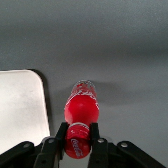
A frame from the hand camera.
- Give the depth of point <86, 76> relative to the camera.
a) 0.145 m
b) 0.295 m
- b
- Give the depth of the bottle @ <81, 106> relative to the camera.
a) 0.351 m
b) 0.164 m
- b
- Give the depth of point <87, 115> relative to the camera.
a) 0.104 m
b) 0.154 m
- b
